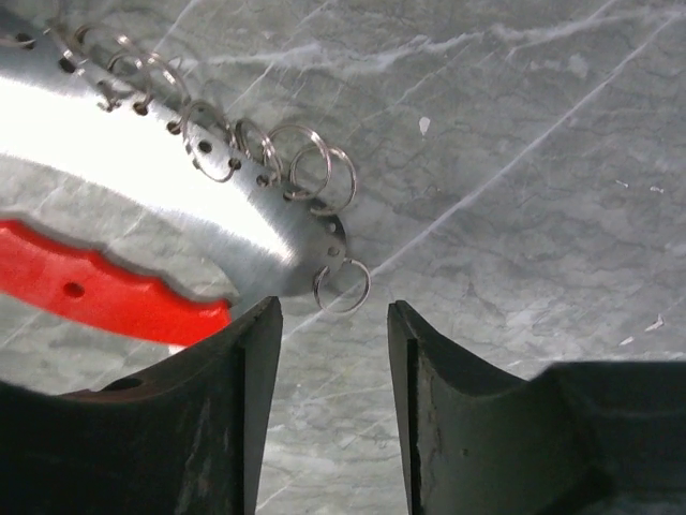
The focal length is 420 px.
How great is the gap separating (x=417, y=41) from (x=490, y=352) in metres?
0.141

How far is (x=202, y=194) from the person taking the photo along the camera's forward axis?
141mm

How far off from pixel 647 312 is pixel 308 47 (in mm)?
198

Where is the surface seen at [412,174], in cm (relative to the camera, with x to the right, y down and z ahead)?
(2.2, -2.8, 14.9)

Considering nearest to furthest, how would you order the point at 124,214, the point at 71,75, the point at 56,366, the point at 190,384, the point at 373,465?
1. the point at 190,384
2. the point at 71,75
3. the point at 124,214
4. the point at 56,366
5. the point at 373,465

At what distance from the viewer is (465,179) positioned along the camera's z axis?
0.502 ft

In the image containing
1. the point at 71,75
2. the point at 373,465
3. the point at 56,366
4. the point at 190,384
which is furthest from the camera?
the point at 373,465

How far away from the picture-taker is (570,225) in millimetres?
171

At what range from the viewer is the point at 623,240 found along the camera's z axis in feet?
0.587

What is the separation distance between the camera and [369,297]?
173 mm

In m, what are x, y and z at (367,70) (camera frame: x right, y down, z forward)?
(0.005, -0.057, 0.130)

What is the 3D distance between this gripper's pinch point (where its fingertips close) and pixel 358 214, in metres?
0.032

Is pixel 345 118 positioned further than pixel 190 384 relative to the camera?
Yes

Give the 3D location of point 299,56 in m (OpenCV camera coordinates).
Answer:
(-0.015, -0.059, 0.125)

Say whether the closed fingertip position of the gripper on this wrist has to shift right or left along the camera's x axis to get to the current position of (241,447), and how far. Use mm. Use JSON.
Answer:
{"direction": "left", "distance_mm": 22}

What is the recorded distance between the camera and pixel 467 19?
4.99 inches

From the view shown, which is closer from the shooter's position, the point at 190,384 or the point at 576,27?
the point at 190,384

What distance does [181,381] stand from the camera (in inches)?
3.07

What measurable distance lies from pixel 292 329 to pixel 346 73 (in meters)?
0.102

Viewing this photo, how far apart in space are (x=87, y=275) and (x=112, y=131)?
5.1 centimetres

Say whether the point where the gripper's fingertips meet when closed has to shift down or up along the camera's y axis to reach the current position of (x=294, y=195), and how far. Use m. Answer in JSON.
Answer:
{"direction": "up", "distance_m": 0.037}

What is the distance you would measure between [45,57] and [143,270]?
7.1 cm

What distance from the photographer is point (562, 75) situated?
0.139 m

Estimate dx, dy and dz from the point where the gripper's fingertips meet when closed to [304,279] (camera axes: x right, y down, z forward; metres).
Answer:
(-0.015, -0.007, 0.015)

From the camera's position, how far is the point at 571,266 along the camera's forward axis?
0.596 ft

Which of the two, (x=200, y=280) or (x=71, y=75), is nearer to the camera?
(x=71, y=75)

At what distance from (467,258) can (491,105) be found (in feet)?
0.195
